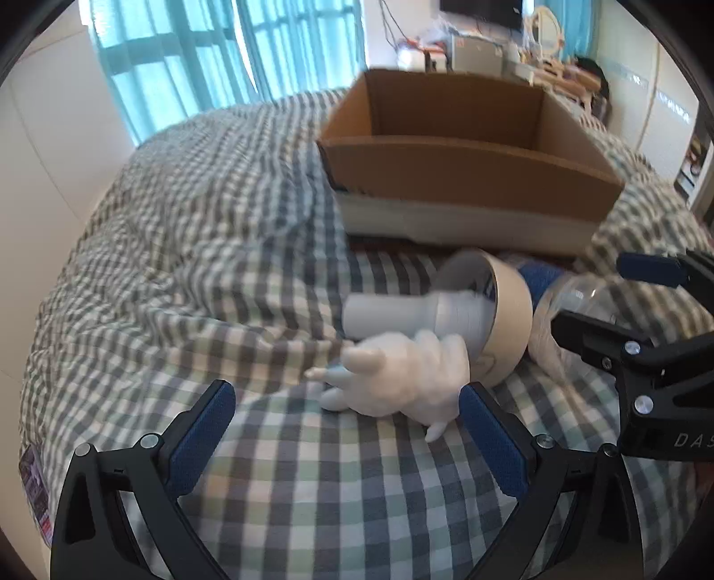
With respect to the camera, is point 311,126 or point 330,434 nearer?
point 330,434

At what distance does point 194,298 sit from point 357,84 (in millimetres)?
251

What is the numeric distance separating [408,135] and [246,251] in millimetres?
244

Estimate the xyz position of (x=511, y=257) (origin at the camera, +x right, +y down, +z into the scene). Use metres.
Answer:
(0.126, -0.037, 0.180)

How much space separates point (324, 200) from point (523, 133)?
26.5 cm

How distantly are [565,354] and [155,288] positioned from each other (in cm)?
32.3

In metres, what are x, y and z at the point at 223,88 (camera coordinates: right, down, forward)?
(-0.727, -1.282, 1.120)

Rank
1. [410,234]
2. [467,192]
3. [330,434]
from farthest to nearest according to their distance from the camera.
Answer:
[410,234]
[467,192]
[330,434]

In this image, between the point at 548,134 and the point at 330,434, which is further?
the point at 548,134

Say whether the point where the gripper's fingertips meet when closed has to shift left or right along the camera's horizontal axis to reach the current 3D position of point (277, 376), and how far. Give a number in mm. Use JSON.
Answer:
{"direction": "left", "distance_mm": 40}

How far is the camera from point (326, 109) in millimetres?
380

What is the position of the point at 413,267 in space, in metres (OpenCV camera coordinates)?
(0.055, -0.032, 0.221)

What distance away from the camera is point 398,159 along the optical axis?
0.144 metres

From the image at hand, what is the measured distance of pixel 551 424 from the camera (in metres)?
0.108

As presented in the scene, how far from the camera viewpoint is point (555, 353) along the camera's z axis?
11.8cm

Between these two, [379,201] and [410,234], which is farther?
[410,234]

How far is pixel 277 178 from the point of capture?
0.274 m

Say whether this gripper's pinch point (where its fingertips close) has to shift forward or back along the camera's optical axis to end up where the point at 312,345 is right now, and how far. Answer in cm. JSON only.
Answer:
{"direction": "forward", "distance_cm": 3.4}

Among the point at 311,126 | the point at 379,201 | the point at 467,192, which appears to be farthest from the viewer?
the point at 311,126

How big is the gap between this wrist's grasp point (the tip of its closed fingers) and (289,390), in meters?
0.037

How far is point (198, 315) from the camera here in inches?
7.74

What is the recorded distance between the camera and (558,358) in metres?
0.117

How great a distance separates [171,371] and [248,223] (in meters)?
0.156

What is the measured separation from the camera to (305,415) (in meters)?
0.129

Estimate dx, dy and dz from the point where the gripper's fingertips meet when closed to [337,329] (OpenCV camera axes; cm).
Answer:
(-0.6, -1.9, 5.5)

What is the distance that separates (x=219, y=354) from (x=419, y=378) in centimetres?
11.2

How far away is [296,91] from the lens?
68.54 inches
